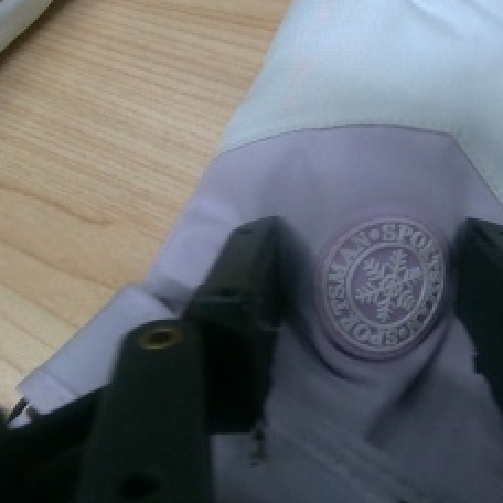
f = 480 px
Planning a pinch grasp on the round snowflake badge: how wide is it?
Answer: 2.4cm
